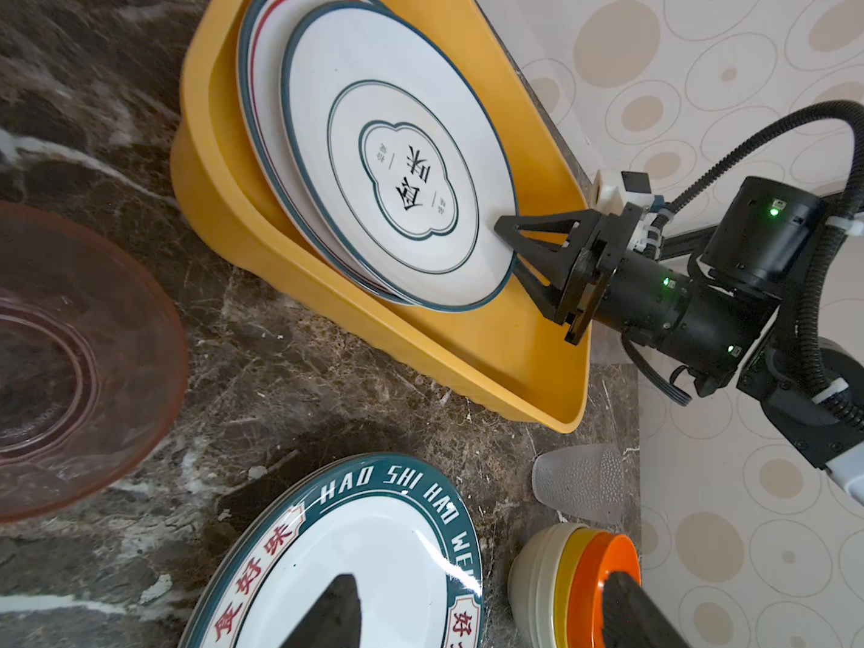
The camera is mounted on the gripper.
> Report the horizontal and vertical correction that brings the gripper in line with the thin-rimmed white plate seen at column 401, row 163.
[A] 5.1 cm left, 7.8 cm down
[B] 5.1 cm right, 7.8 cm down
[C] 5.1 cm right, 7.8 cm up
[D] 5.1 cm left, 7.8 cm up
[D] 5.1 cm left, 7.8 cm up
> Is 54 cm more than the distance from the fingertips to the mustard-yellow plastic bin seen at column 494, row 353?
[A] No
[B] Yes
[B] Yes
> After going 50 cm forward, am I still short of the thin-rimmed white plate seen at column 401, row 163?
[A] No
[B] Yes
[A] No
